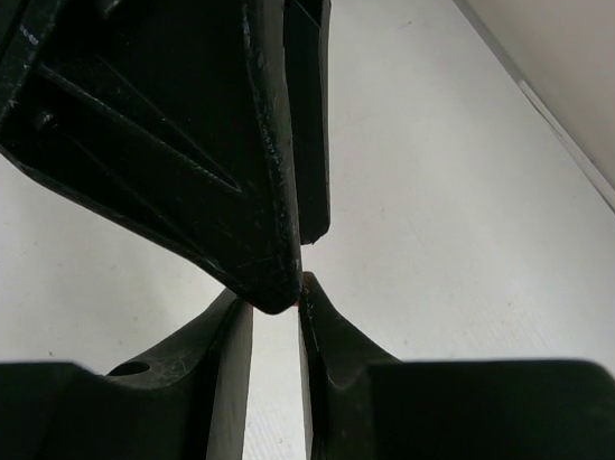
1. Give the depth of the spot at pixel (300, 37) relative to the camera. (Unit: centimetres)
12.4 centimetres
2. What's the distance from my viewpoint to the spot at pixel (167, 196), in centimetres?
10.2 centimetres
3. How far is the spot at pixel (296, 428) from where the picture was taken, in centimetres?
31.5 centimetres
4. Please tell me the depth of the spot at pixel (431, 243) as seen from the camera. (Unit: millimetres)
378 millimetres
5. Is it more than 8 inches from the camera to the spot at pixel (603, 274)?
yes
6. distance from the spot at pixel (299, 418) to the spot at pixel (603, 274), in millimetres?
288 millimetres
